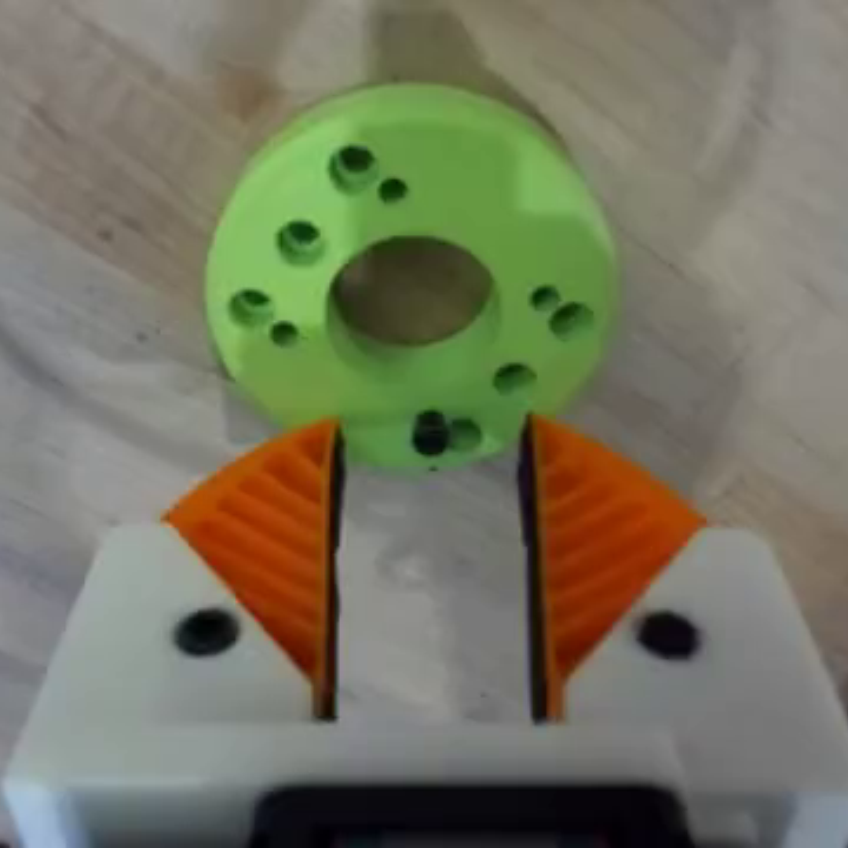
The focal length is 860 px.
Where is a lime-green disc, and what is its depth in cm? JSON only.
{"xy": [413, 161], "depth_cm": 16.6}
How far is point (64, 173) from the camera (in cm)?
18.6
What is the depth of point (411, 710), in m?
0.300
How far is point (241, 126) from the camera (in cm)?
18.1
